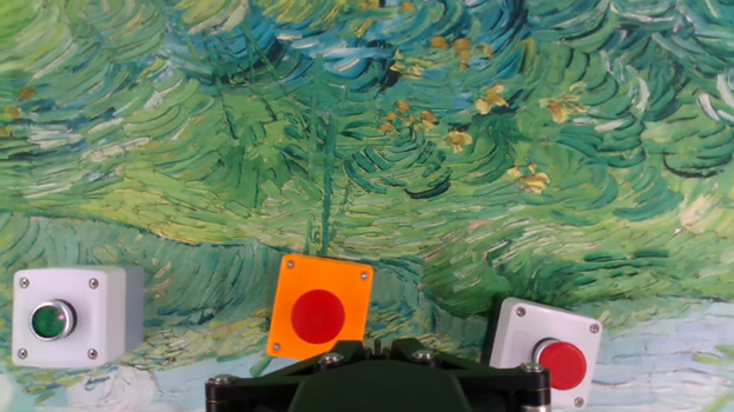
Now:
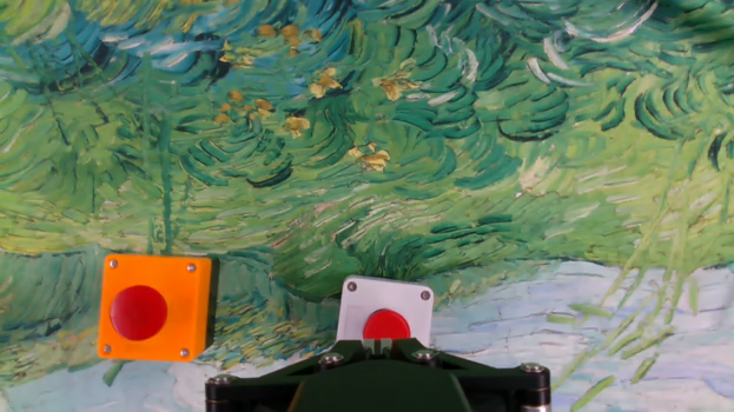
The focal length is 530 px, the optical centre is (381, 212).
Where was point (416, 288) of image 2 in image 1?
[586, 321]
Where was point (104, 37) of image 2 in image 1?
[278, 34]
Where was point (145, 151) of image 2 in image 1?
[311, 152]
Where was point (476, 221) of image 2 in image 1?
[632, 254]
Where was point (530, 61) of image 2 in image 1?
[702, 97]
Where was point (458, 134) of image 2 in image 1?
[622, 164]
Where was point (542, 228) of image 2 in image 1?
[697, 267]
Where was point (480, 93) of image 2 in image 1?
[648, 124]
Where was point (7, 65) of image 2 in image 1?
[182, 53]
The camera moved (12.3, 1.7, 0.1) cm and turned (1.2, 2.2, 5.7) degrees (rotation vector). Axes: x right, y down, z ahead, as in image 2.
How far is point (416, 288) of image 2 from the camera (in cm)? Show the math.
Match in image 1: (586, 321)
Lens distortion: small
With the camera's turn undone = (586, 321) rotated by (-1.2, -2.2, -5.7) degrees = (574, 311)
Shift in x = 574 − 416 = 158 px
Pixels from centre = 574 − 381 = 193 px
Depth = (focal length × move right − pixels from centre × move ahead) / shift = (530 × 12.3 − 193 × 0.1) / 158 = (6519 − 19.3) / 158 = 6499.7 / 158 = 41.1 cm
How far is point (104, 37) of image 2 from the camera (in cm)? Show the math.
Match in image 1: (278, 34)
Lens distortion: small
With the camera's turn undone = (278, 34) rotated by (-1.2, -2.2, -5.7) degrees = (241, 57)
Shift in x = 241 − 104 = 137 px
Pixels from centre = 241 − 381 = -140 px
Depth = (focal length × move right − pixels from centre × move ahead) / shift = (530 × 12.3 − (-140) × 0.1) / 137 = (6519 − (-14)) / 137 = 6533 / 137 = 47.7 cm
